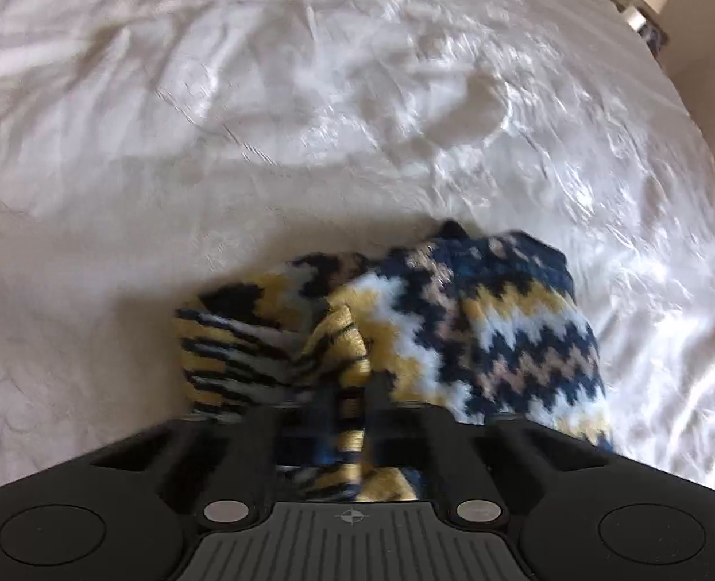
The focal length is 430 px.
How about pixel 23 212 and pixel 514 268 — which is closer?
pixel 23 212

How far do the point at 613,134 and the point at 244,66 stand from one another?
517mm

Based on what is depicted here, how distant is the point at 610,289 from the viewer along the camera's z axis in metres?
0.34

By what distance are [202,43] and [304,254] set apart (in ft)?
0.54

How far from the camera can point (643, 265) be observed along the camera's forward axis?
0.39 m

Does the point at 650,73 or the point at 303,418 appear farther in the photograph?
the point at 650,73

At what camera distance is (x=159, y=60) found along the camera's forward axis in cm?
21.1

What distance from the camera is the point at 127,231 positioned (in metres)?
0.17

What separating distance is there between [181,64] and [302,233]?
0.440 ft

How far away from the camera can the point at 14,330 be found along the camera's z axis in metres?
0.13

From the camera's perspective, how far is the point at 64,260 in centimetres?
15.2

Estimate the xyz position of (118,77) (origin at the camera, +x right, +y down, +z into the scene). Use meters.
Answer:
(-0.136, -0.121, 0.193)

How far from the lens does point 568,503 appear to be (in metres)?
0.06

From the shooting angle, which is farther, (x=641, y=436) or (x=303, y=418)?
(x=641, y=436)

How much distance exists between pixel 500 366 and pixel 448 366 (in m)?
0.03

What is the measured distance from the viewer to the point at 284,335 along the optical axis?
171 millimetres

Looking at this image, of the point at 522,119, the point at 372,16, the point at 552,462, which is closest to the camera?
the point at 552,462

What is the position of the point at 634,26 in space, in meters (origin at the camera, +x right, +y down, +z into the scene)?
(1.109, -1.047, 1.181)

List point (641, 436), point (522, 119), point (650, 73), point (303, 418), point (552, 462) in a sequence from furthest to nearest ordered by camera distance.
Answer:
point (650, 73), point (522, 119), point (641, 436), point (303, 418), point (552, 462)

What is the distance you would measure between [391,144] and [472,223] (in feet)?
0.25

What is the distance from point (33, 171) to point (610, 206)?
48.7 cm

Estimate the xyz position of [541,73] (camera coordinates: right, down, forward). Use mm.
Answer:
(236, -276, 458)

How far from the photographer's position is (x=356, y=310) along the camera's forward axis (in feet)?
0.58
